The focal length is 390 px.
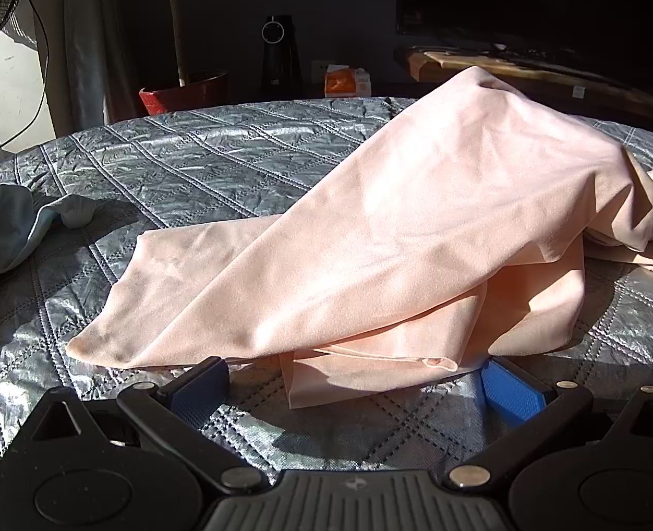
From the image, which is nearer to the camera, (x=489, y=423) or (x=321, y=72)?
(x=489, y=423)

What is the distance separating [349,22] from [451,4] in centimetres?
32.9

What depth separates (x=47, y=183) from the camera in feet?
1.142

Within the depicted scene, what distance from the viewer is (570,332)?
0.488 ft

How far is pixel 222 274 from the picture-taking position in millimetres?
168

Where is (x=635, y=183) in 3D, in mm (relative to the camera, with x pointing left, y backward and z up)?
(-152, -145, 42)

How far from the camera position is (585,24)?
0.808 meters

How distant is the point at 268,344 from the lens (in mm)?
151

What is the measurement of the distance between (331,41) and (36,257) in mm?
1098

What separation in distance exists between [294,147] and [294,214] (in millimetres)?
190

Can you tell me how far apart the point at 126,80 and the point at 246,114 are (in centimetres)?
76.6

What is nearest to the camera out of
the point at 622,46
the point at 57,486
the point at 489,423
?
the point at 57,486

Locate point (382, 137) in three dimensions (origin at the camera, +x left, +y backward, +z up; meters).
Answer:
(-0.029, -0.200, 0.069)

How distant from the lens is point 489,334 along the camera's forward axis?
5.90 inches

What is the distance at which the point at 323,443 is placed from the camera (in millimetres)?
128

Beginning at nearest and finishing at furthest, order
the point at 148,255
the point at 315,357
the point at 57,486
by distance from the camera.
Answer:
the point at 57,486
the point at 315,357
the point at 148,255

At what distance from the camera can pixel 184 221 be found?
25.6 centimetres

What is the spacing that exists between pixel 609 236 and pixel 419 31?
0.952 metres

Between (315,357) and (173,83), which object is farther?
(173,83)

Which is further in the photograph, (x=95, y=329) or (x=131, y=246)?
(x=131, y=246)

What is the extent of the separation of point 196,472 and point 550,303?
0.164m

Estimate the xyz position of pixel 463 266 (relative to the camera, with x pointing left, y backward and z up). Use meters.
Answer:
(-0.053, -0.144, 0.000)

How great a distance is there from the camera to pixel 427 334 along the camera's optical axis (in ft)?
0.470
